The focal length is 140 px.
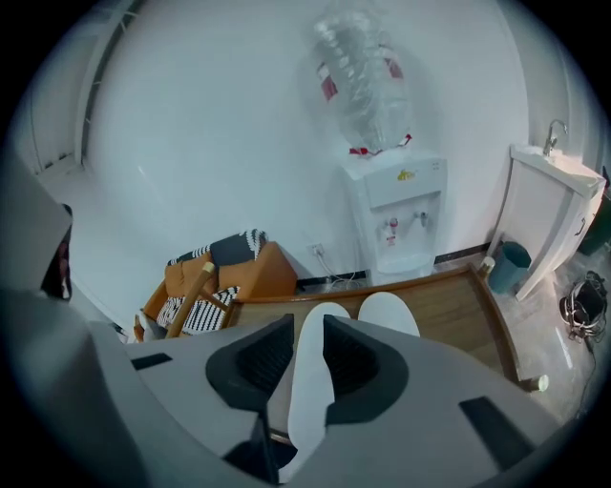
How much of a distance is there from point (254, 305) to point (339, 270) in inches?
29.34

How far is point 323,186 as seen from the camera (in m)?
0.665

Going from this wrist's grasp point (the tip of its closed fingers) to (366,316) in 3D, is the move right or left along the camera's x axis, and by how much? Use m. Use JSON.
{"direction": "right", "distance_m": 0.115}

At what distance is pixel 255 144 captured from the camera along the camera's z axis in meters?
0.570

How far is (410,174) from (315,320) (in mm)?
433

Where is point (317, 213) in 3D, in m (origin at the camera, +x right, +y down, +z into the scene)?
(0.051, -0.173, 0.768)

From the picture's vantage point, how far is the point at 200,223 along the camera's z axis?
36.60 inches

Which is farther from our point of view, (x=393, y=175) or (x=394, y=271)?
(x=394, y=271)

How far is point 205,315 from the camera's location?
831 millimetres

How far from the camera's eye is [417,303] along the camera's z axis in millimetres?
222

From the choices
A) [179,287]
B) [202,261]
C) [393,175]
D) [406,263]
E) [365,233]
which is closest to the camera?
[393,175]

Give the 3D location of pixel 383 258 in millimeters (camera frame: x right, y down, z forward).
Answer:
(302, 52, 539)

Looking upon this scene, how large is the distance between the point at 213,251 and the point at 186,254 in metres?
0.479

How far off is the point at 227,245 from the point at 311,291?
728mm

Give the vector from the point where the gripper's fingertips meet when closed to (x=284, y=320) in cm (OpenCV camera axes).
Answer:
(-1.0, 0.0, -1.2)

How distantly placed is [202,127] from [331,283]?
1298 mm

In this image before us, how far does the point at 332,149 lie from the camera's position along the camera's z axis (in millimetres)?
550

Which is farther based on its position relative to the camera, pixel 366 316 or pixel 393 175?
pixel 393 175

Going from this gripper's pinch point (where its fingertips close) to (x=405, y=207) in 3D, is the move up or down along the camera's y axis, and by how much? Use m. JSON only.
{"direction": "up", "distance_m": 0.175}

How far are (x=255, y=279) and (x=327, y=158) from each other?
0.675 metres

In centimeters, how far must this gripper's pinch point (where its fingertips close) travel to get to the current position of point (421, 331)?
23.8

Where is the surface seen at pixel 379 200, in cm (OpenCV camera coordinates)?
(20.3, -12.9, 37.5)

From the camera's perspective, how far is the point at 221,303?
15.03 inches

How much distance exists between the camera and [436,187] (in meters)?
0.324

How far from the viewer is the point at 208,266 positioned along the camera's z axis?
0.373 metres

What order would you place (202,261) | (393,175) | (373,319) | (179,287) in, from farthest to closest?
(179,287) → (202,261) → (393,175) → (373,319)

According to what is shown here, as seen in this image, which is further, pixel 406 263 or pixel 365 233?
pixel 406 263
